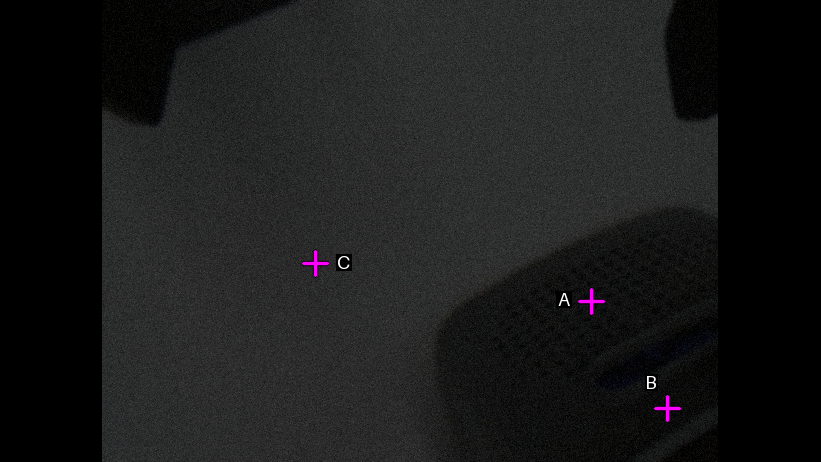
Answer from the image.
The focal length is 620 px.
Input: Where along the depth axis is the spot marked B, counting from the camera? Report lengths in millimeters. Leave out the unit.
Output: 284
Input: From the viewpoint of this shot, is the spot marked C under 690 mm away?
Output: yes
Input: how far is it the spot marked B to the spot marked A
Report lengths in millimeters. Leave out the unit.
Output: 101
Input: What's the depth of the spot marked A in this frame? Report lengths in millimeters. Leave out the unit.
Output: 378
